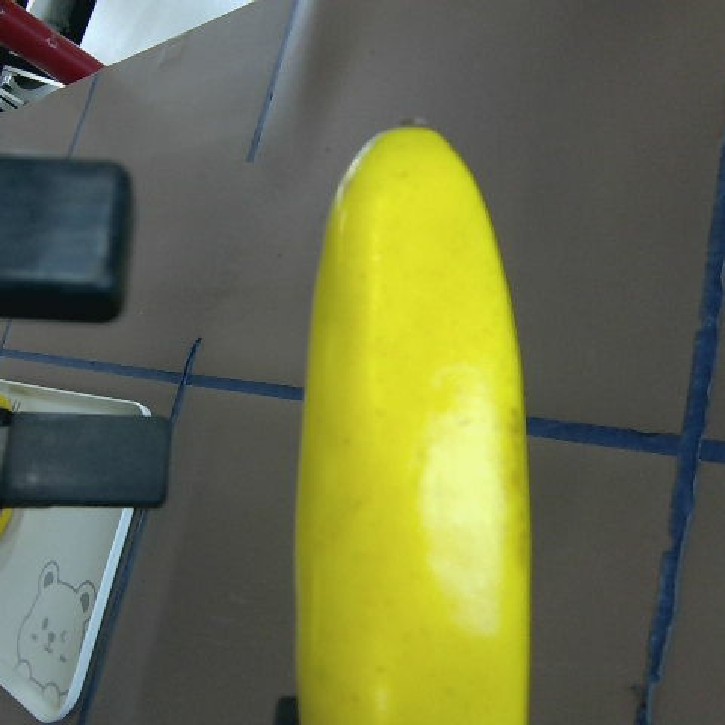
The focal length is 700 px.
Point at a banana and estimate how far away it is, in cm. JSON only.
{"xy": [414, 527], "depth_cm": 9.6}
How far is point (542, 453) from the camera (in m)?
0.367
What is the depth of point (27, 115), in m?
1.088
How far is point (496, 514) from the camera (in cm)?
9.9
